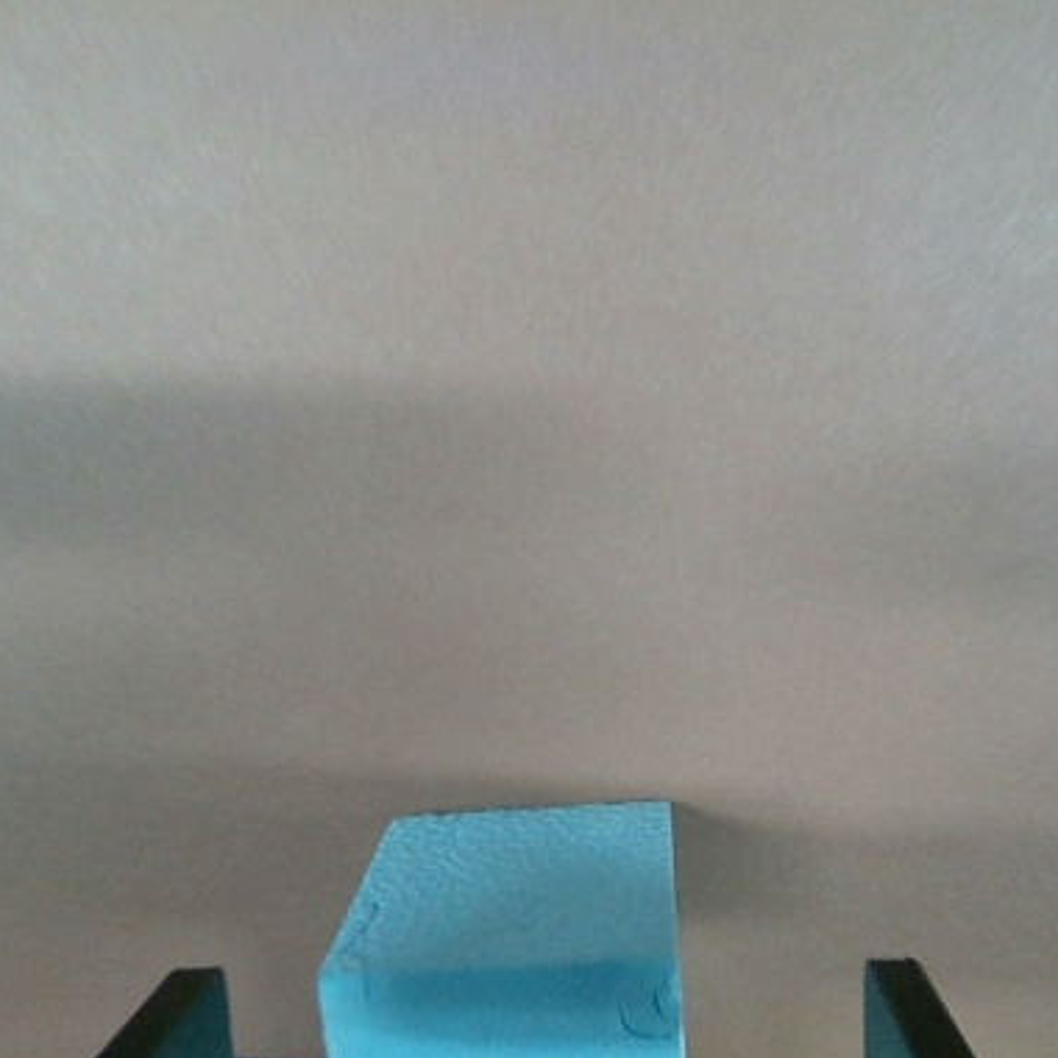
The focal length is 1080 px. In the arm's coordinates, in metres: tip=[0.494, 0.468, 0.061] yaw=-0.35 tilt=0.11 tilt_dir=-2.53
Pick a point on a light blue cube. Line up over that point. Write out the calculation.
Light blue cube: pixel (519, 1028)
Spot straight below the gripper: (559, 935)
Gap right in the picture ≈ -0.005 m
Gap up in the picture ≈ -0.012 m
Picture right, in the arm's axes = (cos(yaw), sin(yaw)) = (cos(-0.35), sin(-0.35)) = (0.939, -0.343)
Picture up, in the arm's axes = (-sin(yaw), cos(yaw)) = (0.343, 0.939)
Move = gap right × picture right + gap up × picture up = -0.005 × (0.939, -0.343) + (-0.012) × (0.343, 0.939) = (-0.009, -0.010) m
Goal = tip + move = (0.494, 0.468) + (-0.009, -0.010) = (0.485, 0.458) m
Distance to move = √((-0.009)² + (-0.010)²) = 0.013 m
Already lined up (within 0.02 m)? 0.013 < 0.02, so yes
